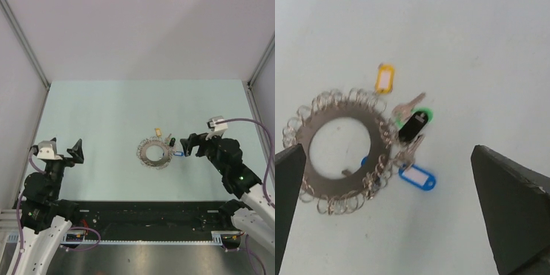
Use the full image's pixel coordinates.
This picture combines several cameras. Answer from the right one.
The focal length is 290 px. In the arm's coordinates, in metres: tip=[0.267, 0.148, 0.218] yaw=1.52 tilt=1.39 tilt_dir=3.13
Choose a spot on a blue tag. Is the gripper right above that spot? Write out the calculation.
Blue tag: pixel (417, 178)
Going straight down, the gripper lands at: (428, 220)
Error right in the image: about -0.010 m
Error up in the image: about 0.049 m
Image right, in the arm's axes = (cos(yaw), sin(yaw)) = (cos(1.52), sin(1.52)) = (0.051, 0.999)
Image up, in the arm's axes = (-sin(yaw), cos(yaw)) = (-0.999, 0.051)
Move = error right * image right + error up * image up = -0.010 * (0.051, 0.999) + 0.049 * (-0.999, 0.051) = (-0.049, -0.007) m
New position = tip + move = (0.267, 0.148) + (-0.049, -0.007) = (0.218, 0.141) m
Length of the move = sqrt((-0.049)^2 + (-0.007)^2) = 0.049 m
Lined up (within 0.02 m)? 0.049 >= 0.02, so no
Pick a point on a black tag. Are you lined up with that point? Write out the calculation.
Black tag: pixel (410, 129)
Going straight down, the gripper lands at: (428, 220)
Error right in the image: about -0.015 m
Error up in the image: about 0.114 m
Image right, in the arm's axes = (cos(yaw), sin(yaw)) = (cos(1.52), sin(1.52)) = (0.051, 0.999)
Image up, in the arm's axes = (-sin(yaw), cos(yaw)) = (-0.999, 0.051)
Move = error right * image right + error up * image up = -0.015 * (0.051, 0.999) + 0.114 * (-0.999, 0.051) = (-0.115, -0.009) m
New position = tip + move = (0.267, 0.148) + (-0.115, -0.009) = (0.152, 0.139) m
Length of the move = sqrt((-0.115)^2 + (-0.009)^2) = 0.115 m
Lined up (within 0.02 m)? 0.115 >= 0.02, so no
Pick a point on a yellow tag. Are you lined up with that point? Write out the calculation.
Yellow tag: pixel (384, 77)
Going straight down, the gripper lands at: (428, 220)
Error right in the image: about -0.050 m
Error up in the image: about 0.203 m
Image right, in the arm's axes = (cos(yaw), sin(yaw)) = (cos(1.52), sin(1.52)) = (0.051, 0.999)
Image up, in the arm's axes = (-sin(yaw), cos(yaw)) = (-0.999, 0.051)
Move = error right * image right + error up * image up = -0.050 * (0.051, 0.999) + 0.203 * (-0.999, 0.051) = (-0.205, -0.040) m
New position = tip + move = (0.267, 0.148) + (-0.205, -0.040) = (0.062, 0.108) m
Length of the move = sqrt((-0.205)^2 + (-0.040)^2) = 0.209 m
Lined up (within 0.02 m)? 0.209 >= 0.02, so no
